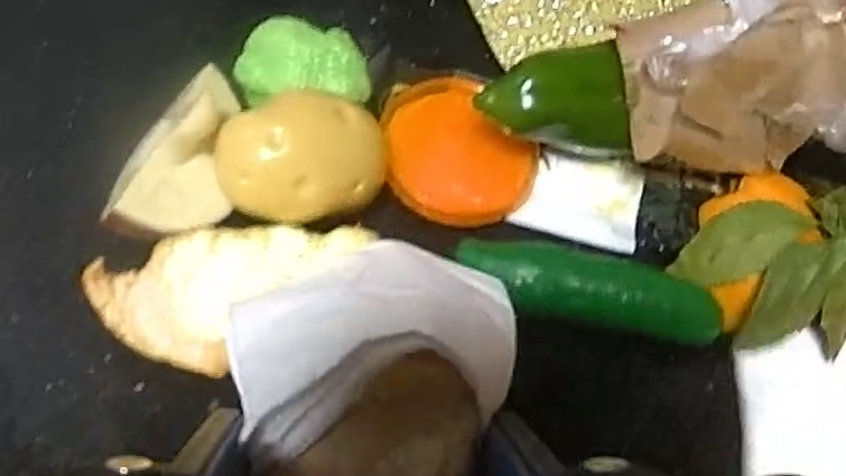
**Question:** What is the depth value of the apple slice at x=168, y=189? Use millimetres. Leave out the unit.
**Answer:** 206

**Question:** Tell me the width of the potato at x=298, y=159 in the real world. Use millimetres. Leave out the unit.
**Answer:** 43

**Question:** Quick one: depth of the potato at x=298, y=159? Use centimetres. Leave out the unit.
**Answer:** 20.2

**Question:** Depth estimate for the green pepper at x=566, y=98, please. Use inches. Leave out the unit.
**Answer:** 8.5

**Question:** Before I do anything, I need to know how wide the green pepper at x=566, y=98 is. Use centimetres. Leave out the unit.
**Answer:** 2.5

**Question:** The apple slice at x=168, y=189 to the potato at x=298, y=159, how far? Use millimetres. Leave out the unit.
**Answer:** 34

